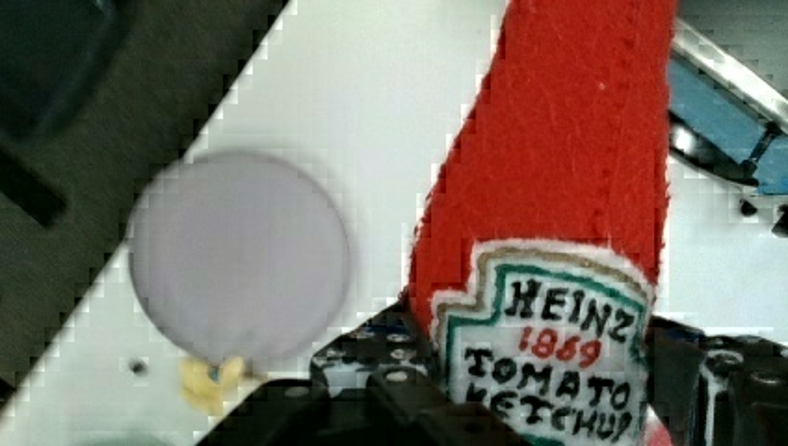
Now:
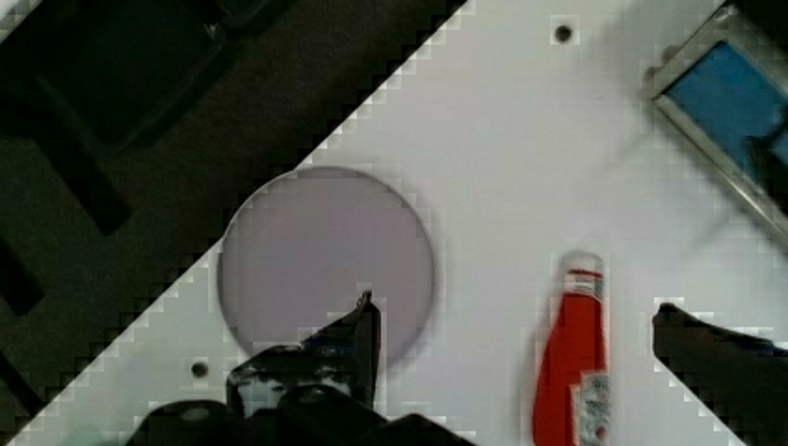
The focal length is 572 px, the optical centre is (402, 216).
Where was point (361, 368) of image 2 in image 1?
on the gripper
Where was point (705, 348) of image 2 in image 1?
on the gripper
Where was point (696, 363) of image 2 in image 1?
on the gripper
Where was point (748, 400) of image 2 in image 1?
on the gripper
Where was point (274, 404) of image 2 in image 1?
on the gripper
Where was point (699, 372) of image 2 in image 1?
on the gripper
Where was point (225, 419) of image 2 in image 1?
on the gripper
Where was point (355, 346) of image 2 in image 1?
on the gripper
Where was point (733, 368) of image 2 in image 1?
on the gripper
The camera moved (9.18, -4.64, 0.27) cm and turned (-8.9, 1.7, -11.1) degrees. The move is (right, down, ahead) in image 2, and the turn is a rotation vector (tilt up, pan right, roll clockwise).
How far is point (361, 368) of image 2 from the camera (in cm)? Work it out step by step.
Match in image 1: it moves with the camera, so can't triangulate
Depth ~ 11.9 cm
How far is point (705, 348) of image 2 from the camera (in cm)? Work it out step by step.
Match in image 1: it moves with the camera, so can't triangulate
Depth ~ 14.5 cm
